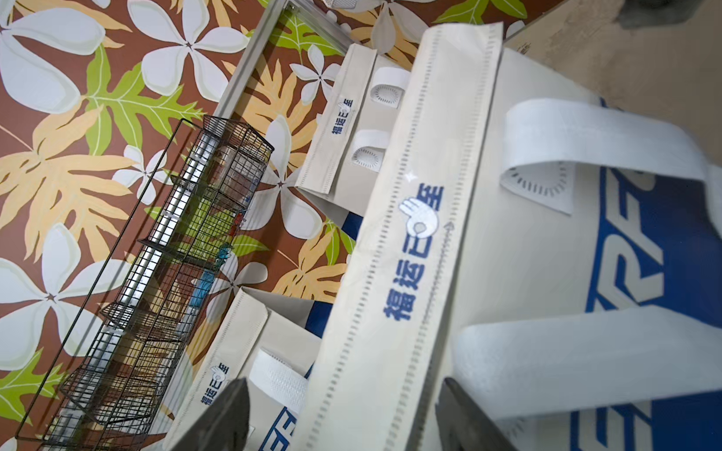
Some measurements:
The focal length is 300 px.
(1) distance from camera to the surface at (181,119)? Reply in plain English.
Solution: I'd say 21.3 inches.
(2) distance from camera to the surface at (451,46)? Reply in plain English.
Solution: I'd say 5.4 inches.
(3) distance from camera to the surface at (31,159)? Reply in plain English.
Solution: I'd say 18.2 inches.
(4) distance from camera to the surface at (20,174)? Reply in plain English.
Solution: I'd say 17.9 inches.
